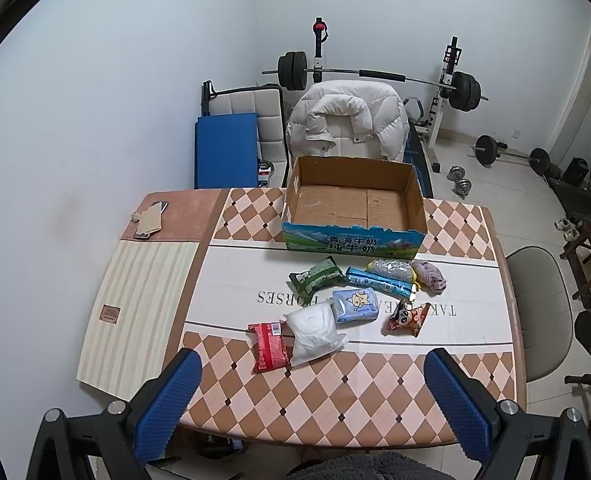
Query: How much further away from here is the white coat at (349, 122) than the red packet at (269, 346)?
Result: 0.677 m.
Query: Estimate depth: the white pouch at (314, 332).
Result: 0.505 m.
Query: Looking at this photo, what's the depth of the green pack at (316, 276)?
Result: 0.585 m.
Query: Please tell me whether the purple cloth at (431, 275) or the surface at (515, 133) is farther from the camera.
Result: The surface at (515, 133).
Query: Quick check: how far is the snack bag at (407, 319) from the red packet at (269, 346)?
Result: 0.289 m.
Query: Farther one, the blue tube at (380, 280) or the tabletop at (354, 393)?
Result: The blue tube.
